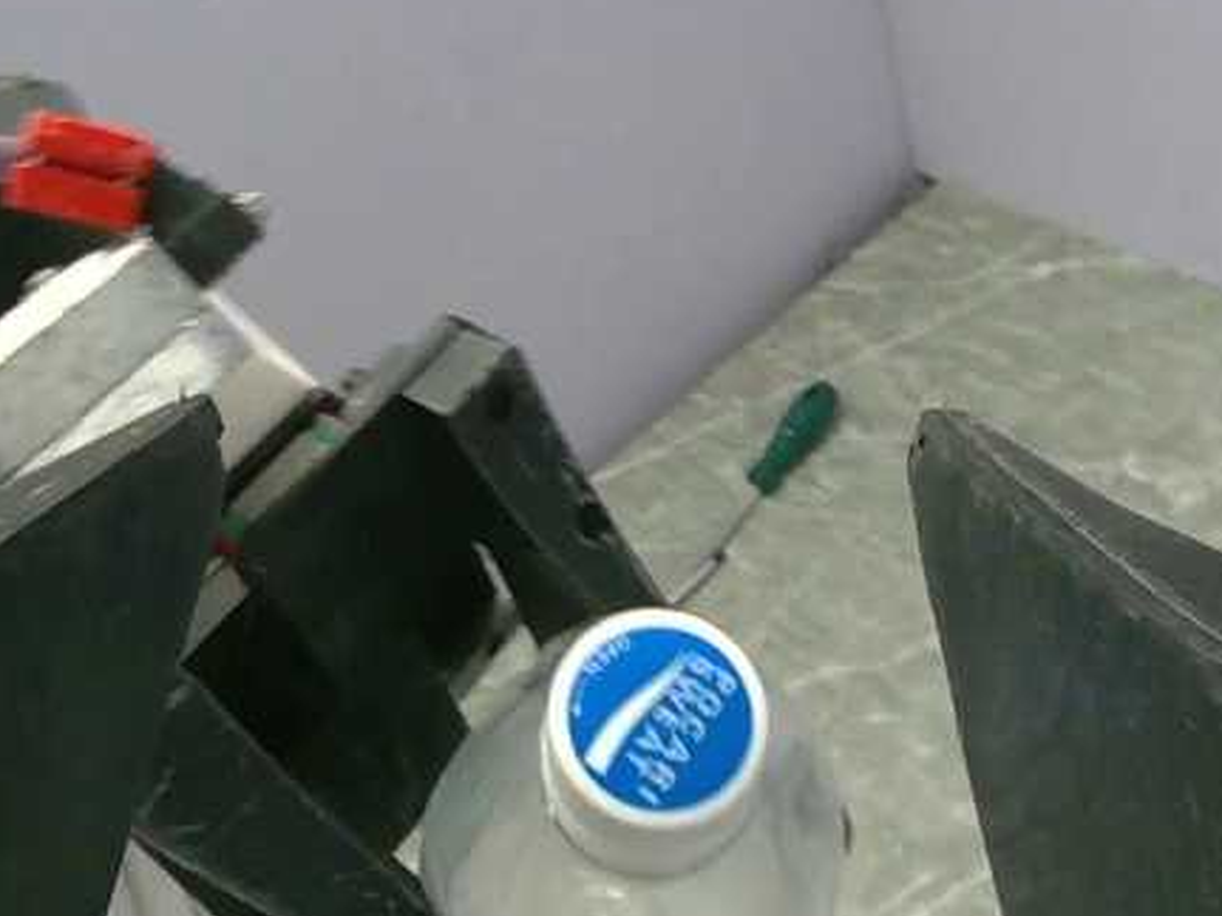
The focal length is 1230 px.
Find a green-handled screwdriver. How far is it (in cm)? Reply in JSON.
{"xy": [806, 423], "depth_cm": 81.2}
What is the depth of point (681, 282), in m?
0.899
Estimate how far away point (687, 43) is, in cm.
83.7
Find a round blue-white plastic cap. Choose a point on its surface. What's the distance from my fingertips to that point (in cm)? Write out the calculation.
Where the fingertips would meet: pixel (558, 430), depth: about 14.9 cm
Round blue-white plastic cap: pixel (656, 718), depth: about 16.0 cm
Ahead = object depth - fingertip depth = 16.0 - 14.9 = 1.1 cm
Right of the fingertips: about 1.2 cm
Down from the fingertips: about 3.9 cm
Straight-line distance = sqrt(ahead^2 + right^2 + down^2) = sqrt(1.1^2 + 1.2^2 + 3.9^2) = 4.2 cm
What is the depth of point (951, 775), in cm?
62.4
